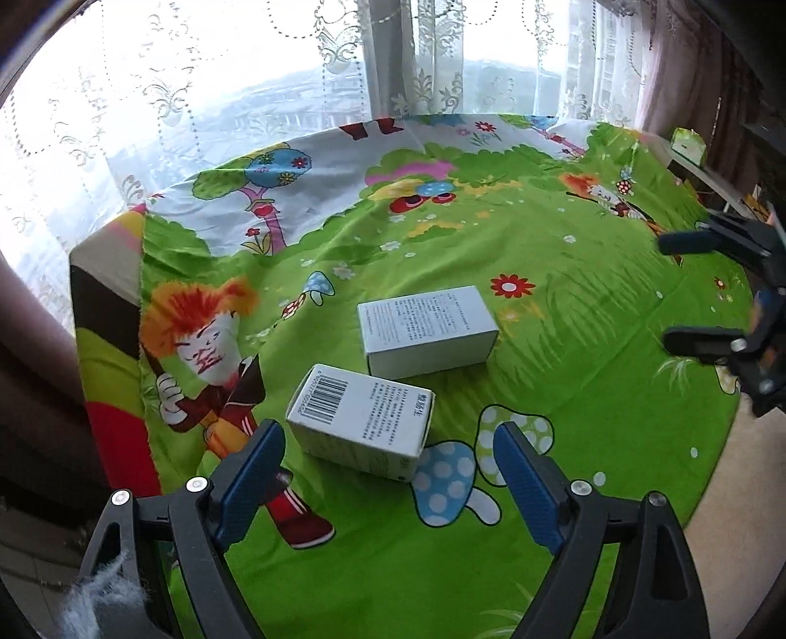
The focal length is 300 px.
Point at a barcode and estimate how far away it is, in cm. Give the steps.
Location: (324, 398)
Edges: (311, 392), (339, 404)
Apparent size = sqrt((339 - 311)**2 + (404 - 392)**2) = 30 px
Actual size ~ 1.6 cm
Depth = focal length * actual size / apparent size = 300 * 1.6 / 30 = 16.0 cm
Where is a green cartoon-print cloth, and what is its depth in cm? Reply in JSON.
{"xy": [565, 304], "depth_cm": 23.0}
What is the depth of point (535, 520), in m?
0.069
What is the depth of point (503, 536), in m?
0.132
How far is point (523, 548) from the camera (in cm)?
12.6
